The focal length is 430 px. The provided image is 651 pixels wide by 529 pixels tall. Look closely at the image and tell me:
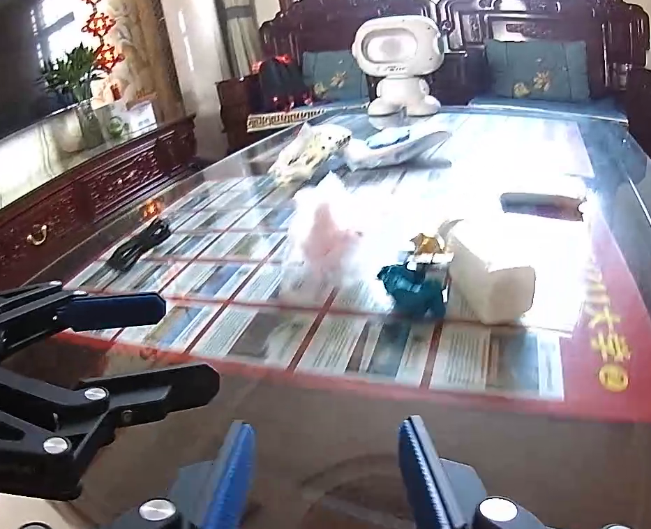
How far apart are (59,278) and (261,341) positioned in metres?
0.422

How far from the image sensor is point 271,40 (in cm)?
247.9

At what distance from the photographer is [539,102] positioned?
1.746 m

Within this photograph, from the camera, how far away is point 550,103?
67.46 inches

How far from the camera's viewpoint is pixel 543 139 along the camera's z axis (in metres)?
0.836

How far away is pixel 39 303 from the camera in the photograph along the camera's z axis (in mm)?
182

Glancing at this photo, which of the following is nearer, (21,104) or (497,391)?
(497,391)

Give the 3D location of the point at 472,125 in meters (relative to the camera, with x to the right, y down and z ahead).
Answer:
(0.367, -0.361, 1.005)

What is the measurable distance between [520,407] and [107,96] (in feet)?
9.089

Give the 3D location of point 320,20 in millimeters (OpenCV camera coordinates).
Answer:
(-26, -1487, 2297)

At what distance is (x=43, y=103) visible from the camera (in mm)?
1888

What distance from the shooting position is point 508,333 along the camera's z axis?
1.060 feet

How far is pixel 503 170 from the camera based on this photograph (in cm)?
66.9

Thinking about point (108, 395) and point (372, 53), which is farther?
point (372, 53)

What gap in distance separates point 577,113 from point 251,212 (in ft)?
5.016

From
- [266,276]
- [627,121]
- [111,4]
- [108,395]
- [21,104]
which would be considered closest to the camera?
[108,395]

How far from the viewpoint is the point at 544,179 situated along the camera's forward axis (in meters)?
0.558

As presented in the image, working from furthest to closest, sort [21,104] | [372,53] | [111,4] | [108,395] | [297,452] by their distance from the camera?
[111,4] → [21,104] → [372,53] → [297,452] → [108,395]

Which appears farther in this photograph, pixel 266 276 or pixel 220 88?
pixel 220 88

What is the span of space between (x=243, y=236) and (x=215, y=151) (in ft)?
6.590

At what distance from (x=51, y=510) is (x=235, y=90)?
2.247 meters

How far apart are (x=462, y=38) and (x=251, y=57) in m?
1.341

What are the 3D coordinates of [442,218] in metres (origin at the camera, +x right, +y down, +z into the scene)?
(0.148, -0.060, 0.530)
